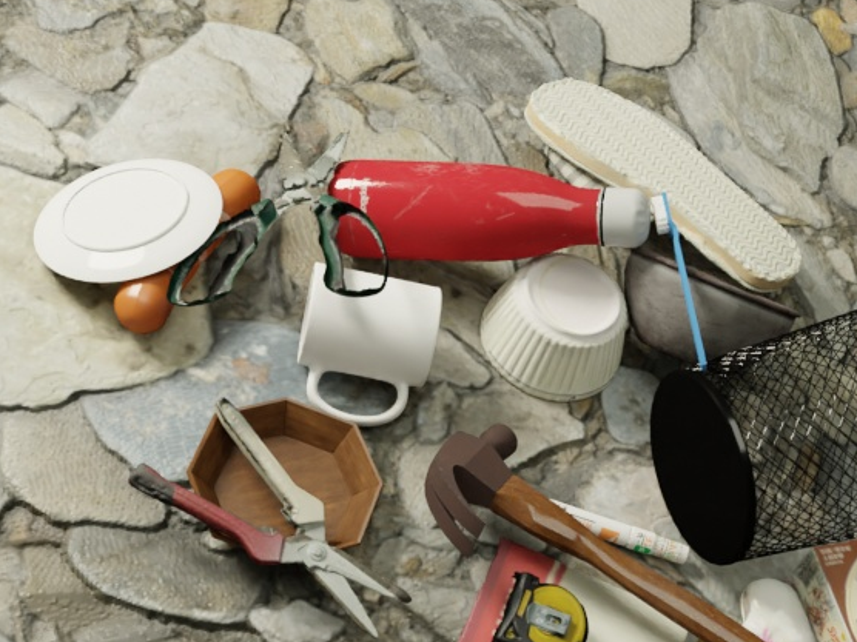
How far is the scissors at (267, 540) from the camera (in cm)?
92.7
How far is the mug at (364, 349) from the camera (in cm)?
102.1
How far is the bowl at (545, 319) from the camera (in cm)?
108.9
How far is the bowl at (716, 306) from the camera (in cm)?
110.6
